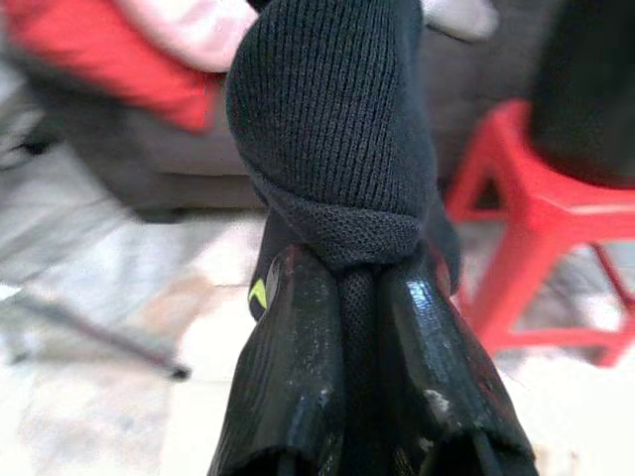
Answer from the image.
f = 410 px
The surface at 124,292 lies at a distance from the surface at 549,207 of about 91.6 centimetres.
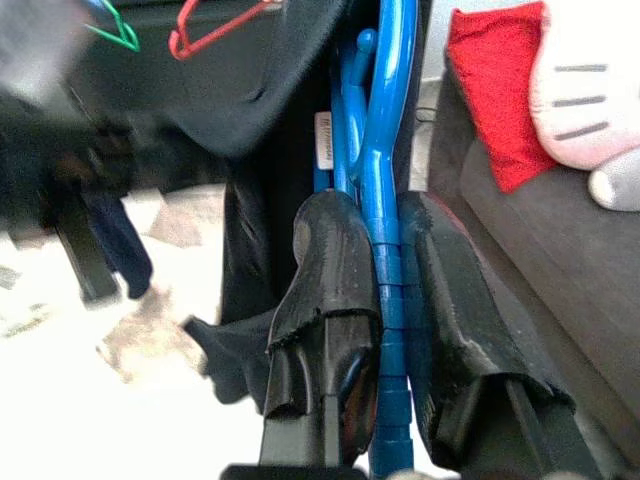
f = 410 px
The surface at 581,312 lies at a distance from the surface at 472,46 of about 48.3 centimetres.
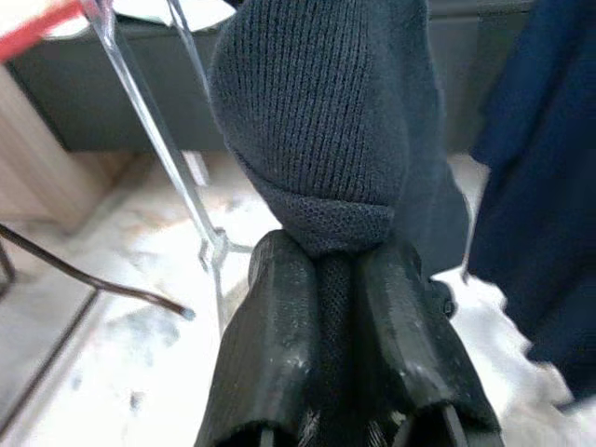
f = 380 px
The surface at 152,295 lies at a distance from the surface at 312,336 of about 88.2 centimetres.
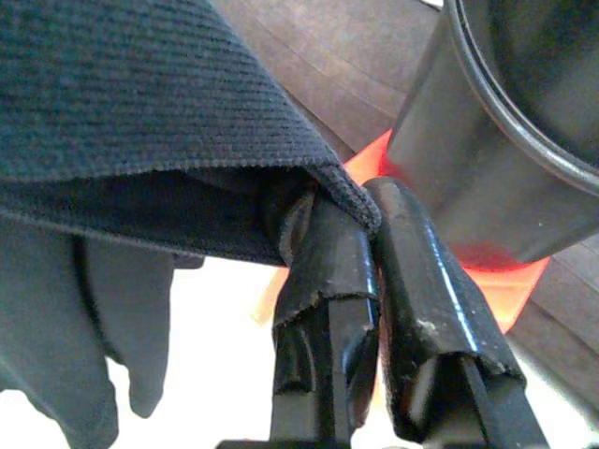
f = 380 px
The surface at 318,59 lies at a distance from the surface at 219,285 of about 47.5 centimetres.
